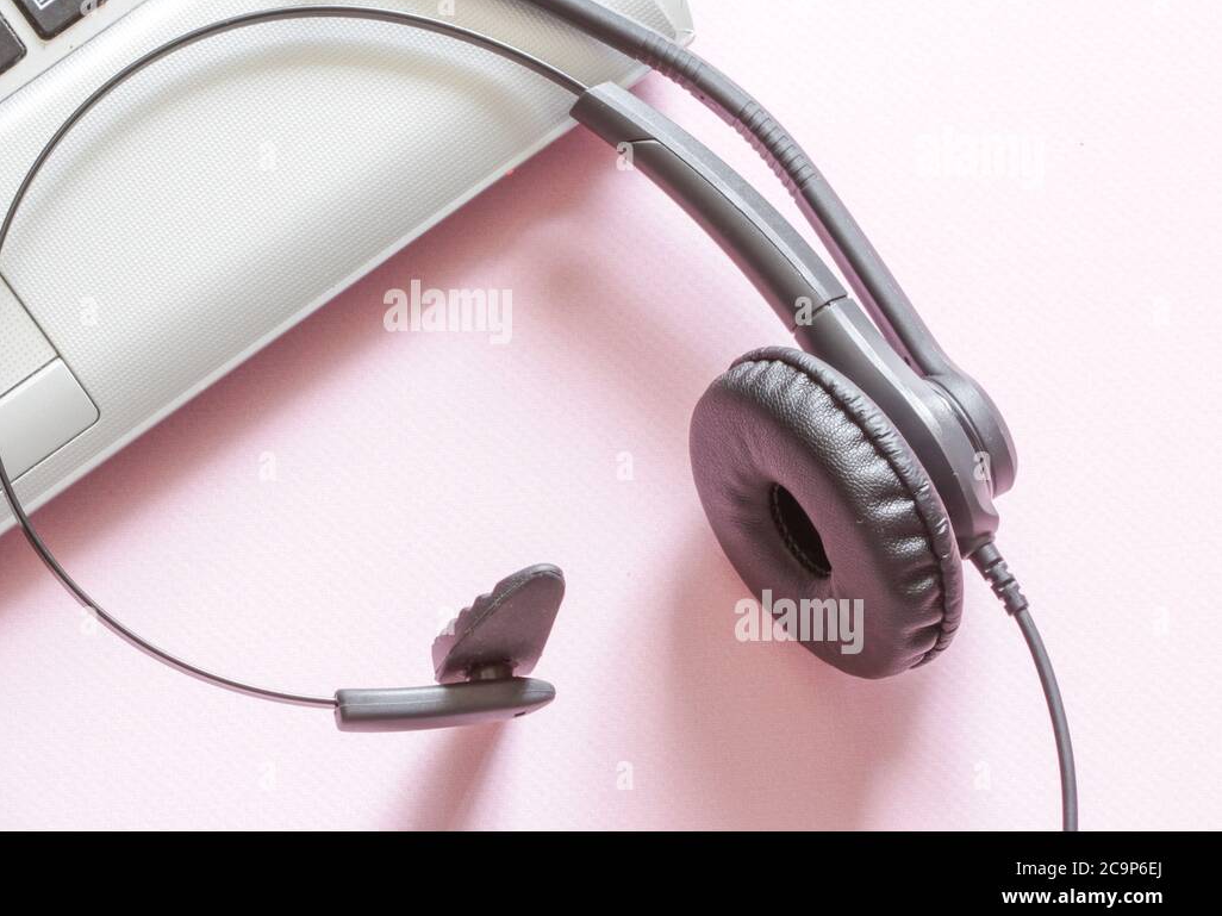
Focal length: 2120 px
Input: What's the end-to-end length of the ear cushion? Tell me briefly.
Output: Estimated 2.4 inches.
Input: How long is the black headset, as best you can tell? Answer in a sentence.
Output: It measures roughly 7.9 inches.
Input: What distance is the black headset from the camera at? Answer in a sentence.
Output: I'd say 14.5 inches.
